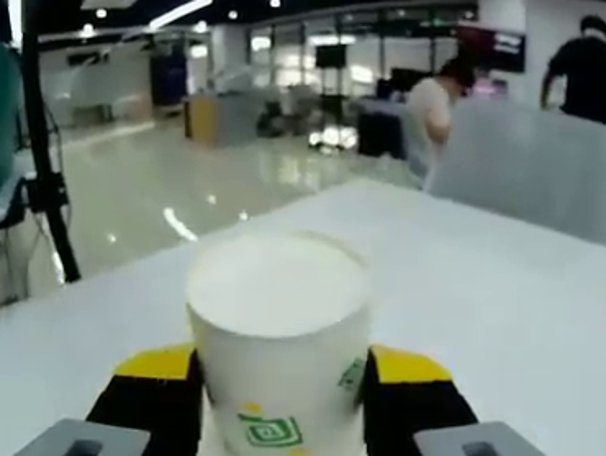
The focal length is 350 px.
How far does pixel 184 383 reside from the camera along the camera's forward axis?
83mm

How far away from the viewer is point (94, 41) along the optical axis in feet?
15.52

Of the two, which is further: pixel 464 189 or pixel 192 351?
pixel 464 189

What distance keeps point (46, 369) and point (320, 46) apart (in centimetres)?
478.3

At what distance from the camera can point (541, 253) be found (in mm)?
565

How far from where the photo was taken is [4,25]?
3.39 metres

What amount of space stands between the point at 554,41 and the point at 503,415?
4933mm

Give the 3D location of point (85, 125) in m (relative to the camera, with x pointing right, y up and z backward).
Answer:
(-3.894, 1.779, -5.168)

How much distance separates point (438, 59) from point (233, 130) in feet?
11.28

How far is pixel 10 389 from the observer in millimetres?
259

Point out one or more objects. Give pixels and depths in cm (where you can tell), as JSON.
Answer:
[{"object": "table", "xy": [592, 338]}, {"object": "green logo", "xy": [272, 430], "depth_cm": 8.8}, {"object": "stand", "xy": [38, 125], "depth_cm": 45.8}]

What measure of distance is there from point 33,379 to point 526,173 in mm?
1001

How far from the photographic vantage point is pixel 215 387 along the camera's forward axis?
3.47 inches

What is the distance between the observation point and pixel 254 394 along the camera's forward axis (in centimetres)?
8.2

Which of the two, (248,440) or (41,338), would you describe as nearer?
(248,440)

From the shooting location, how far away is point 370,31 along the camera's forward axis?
513.4 centimetres

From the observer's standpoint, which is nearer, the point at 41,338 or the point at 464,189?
the point at 41,338

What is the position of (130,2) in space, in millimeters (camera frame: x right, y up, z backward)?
(-2766, 3606, -4230)
